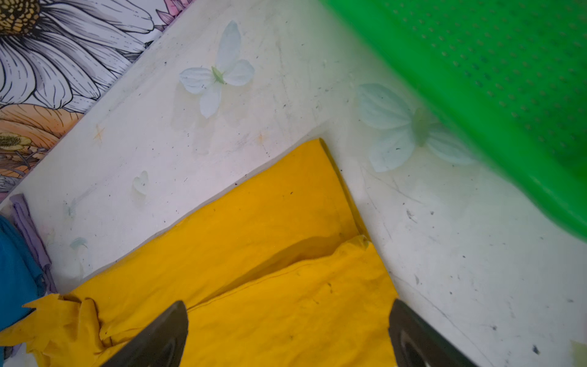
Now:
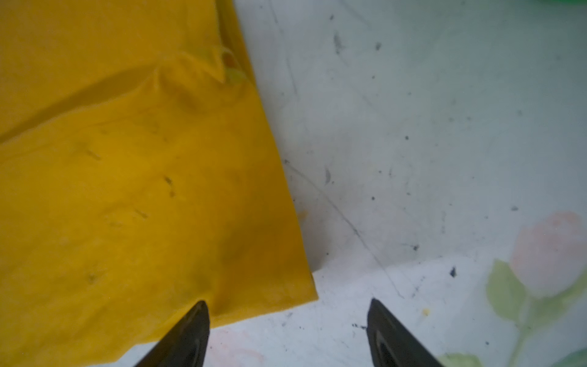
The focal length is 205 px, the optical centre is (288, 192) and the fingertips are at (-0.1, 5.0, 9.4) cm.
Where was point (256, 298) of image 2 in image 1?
[380, 354]
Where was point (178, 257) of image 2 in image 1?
[336, 327]
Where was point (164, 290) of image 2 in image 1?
[331, 346]
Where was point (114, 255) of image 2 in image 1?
[302, 324]
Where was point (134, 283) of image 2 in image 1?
[314, 341]
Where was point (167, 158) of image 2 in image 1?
[328, 273]
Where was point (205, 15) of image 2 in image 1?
[347, 217]
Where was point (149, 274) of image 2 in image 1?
[322, 336]
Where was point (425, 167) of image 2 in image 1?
[482, 273]
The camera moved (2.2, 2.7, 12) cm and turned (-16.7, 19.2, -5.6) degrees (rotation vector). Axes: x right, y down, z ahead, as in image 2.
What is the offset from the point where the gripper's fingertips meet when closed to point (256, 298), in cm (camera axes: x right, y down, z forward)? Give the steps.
Match in image 1: (380, 354)
Lens distortion: small, but non-square pixels can throw off triangulation
Estimated depth ≈ 10.1 cm
Right of the camera ≈ -1.6 cm
Down from the camera ≈ 4.8 cm
Offset = (right, down, depth) - fingertips = (-1.6, 4.8, 10.1) - (-0.1, 5.0, 9.4) = (-1.5, -0.2, 0.7) cm
If I closed now, would that point be between the fingertips? maybe
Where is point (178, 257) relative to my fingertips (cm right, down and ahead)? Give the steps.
Match in image 1: (336, 327)
Lens distortion: small
Corrected for the turn = (336, 327) rotated by (16.7, -19.2, 5.6) degrees = (256, 252)
Shift in x = 256 - 178 = 78 px
Pixels from centre = 256 - 288 = -32 px
Depth = (focal length * move right - pixels from centre * move ahead) / shift = (205 * 2.2 - (-32) * 12) / 78 = (451 - (-384)) / 78 = 835 / 78 = 10.7 cm
Right of the camera ≈ -5.7 cm
Down from the camera ≈ 3.1 cm
Offset = (right, down, depth) - fingertips = (-5.7, 3.1, 10.7) - (-0.1, 5.0, 9.4) = (-5.6, -1.9, 1.3) cm
If I closed now, would that point be between the fingertips? no
